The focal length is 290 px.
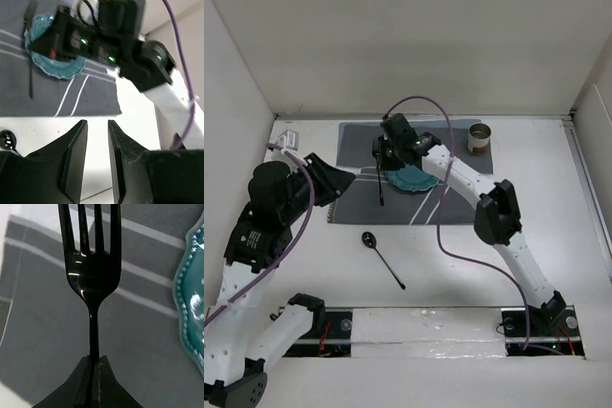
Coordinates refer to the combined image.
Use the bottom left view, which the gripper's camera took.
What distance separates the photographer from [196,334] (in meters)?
0.203

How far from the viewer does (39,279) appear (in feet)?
0.894

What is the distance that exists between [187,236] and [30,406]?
0.237 meters

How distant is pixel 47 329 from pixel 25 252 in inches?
3.01

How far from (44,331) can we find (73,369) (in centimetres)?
4.7

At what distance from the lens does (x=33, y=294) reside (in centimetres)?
27.9

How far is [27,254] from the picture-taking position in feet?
0.901

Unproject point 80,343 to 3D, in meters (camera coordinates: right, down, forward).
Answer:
(-0.020, 0.035, 0.263)

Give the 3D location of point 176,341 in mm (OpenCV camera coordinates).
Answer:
(59, 28, 223)

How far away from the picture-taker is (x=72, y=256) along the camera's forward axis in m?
0.131

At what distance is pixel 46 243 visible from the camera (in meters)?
0.263

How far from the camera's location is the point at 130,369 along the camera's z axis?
245mm

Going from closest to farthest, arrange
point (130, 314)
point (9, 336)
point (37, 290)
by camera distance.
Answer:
point (130, 314) < point (37, 290) < point (9, 336)

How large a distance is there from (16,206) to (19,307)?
0.316 ft

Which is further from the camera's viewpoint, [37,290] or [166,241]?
[37,290]

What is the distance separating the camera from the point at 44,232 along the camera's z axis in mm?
262

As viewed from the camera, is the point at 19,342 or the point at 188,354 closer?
the point at 188,354

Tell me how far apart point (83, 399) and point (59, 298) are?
0.608 ft

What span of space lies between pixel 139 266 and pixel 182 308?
0.048 m

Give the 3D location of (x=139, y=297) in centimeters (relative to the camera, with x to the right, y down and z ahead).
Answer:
(3.1, -0.7, 23.1)

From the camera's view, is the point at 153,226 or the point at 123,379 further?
the point at 123,379

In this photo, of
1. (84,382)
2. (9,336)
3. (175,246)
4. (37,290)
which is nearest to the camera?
(84,382)

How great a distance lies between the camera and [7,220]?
0.283m
